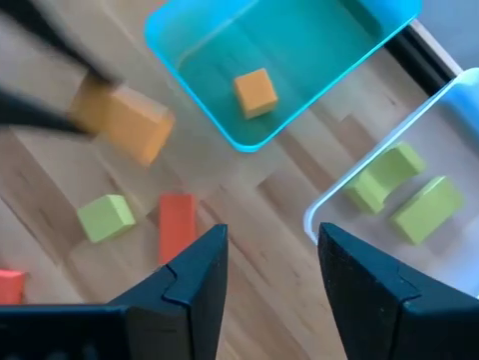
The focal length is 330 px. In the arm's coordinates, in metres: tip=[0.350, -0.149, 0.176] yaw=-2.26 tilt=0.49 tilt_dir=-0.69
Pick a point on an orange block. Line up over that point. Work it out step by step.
Orange block: at (177, 204)
Where the gripper would land: (259, 228)
Offset right in the picture ≈ -0.071 m
Offset up in the picture ≈ 0.020 m
Picture right, in the arm's axes = (cos(yaw), sin(yaw)) = (cos(-2.26), sin(-2.26)) = (-0.636, -0.772)
Picture up, in the arm's axes = (-sin(yaw), cos(yaw)) = (0.772, -0.636)
Move = offset right * picture right + offset up * picture up = -0.071 * (-0.636, -0.772) + 0.020 * (0.772, -0.636) = (0.061, 0.042) m
New position = tip + move = (0.350, -0.149) + (0.061, 0.042) = (0.411, -0.107) m
Length of the move = sqrt(0.061^2 + 0.042^2) = 0.074 m
Lined up to begin with (within 0.02 m)? 0.074 >= 0.02, so no
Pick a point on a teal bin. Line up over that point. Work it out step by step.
Teal bin: at (217, 39)
Where the gripper would land: (259, 228)
Offset right in the picture ≈ -0.041 m
Offset up in the picture ≈ 0.177 m
Picture right, in the arm's axes = (cos(yaw), sin(yaw)) = (cos(-2.26), sin(-2.26)) = (-0.636, -0.772)
Picture up, in the arm's axes = (-sin(yaw), cos(yaw)) = (0.772, -0.636)
Move = offset right * picture right + offset up * picture up = -0.041 * (-0.636, -0.772) + 0.177 * (0.772, -0.636) = (0.163, -0.081) m
New position = tip + move = (0.350, -0.149) + (0.163, -0.081) = (0.513, -0.230) m
Length of the move = sqrt(0.163^2 + (-0.081)^2) = 0.182 m
Lined up to begin with (within 0.02 m)? 0.182 >= 0.02, so no
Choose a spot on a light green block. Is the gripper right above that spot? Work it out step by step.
Light green block: at (106, 218)
Where the gripper would land: (259, 228)
Offset right in the picture ≈ -0.124 m
Offset up in the picture ≈ 0.008 m
Picture right, in the arm's axes = (cos(yaw), sin(yaw)) = (cos(-2.26), sin(-2.26)) = (-0.636, -0.772)
Picture up, in the arm's axes = (-sin(yaw), cos(yaw)) = (0.772, -0.636)
Move = offset right * picture right + offset up * picture up = -0.124 * (-0.636, -0.772) + 0.008 * (0.772, -0.636) = (0.085, 0.091) m
New position = tip + move = (0.350, -0.149) + (0.085, 0.091) = (0.435, -0.058) m
Length of the move = sqrt(0.085^2 + 0.091^2) = 0.125 m
Lined up (within 0.02 m)? 0.125 >= 0.02, so no
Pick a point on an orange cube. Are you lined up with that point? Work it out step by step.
Orange cube: at (252, 84)
Where the gripper would land: (259, 228)
Offset right in the picture ≈ -0.007 m
Offset up in the picture ≈ 0.120 m
Picture right, in the arm's axes = (cos(yaw), sin(yaw)) = (cos(-2.26), sin(-2.26)) = (-0.636, -0.772)
Picture up, in the arm's axes = (-sin(yaw), cos(yaw)) = (0.772, -0.636)
Move = offset right * picture right + offset up * picture up = -0.007 * (-0.636, -0.772) + 0.120 * (0.772, -0.636) = (0.097, -0.071) m
New position = tip + move = (0.350, -0.149) + (0.097, -0.071) = (0.447, -0.220) m
Length of the move = sqrt(0.097^2 + (-0.071)^2) = 0.120 m
Lined up (within 0.02 m)? 0.120 >= 0.02, so no
